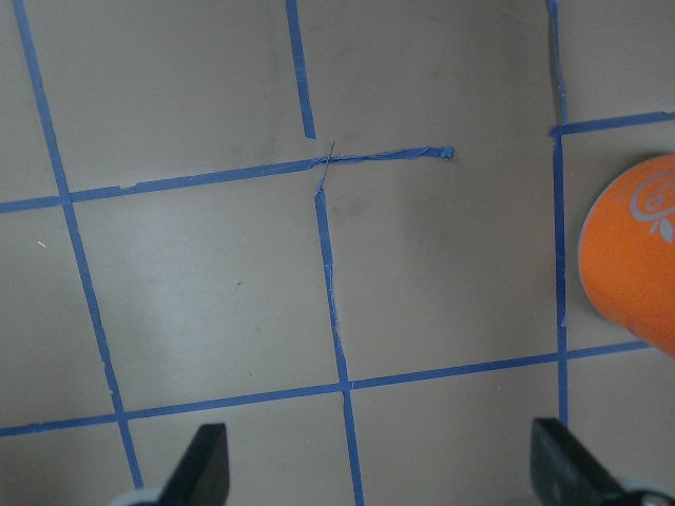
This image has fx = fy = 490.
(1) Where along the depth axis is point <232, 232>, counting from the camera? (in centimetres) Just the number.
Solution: 48.7
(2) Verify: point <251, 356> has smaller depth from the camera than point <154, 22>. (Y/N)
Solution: N
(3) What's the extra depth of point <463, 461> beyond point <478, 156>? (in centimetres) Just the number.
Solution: 7.6
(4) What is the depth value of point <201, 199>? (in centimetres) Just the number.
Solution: 47.9
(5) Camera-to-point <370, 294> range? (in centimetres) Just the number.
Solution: 50.7
